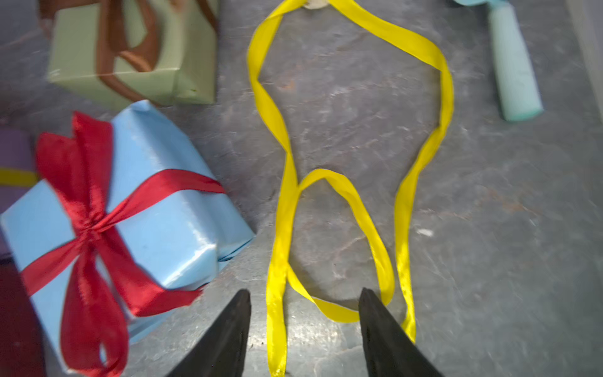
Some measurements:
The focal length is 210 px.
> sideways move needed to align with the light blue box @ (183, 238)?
Left: 8.3 cm.
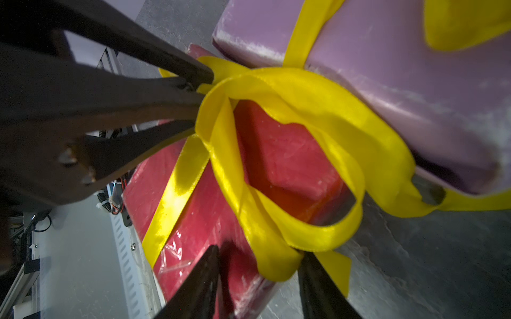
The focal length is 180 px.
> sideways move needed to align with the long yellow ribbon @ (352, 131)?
Right: 3.6 cm.
